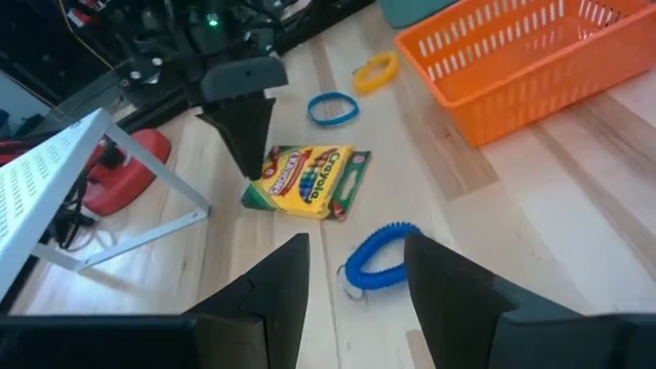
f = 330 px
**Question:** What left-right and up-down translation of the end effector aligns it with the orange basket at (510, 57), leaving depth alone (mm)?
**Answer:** right by 142 / up by 64

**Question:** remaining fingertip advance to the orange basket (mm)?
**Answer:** 204

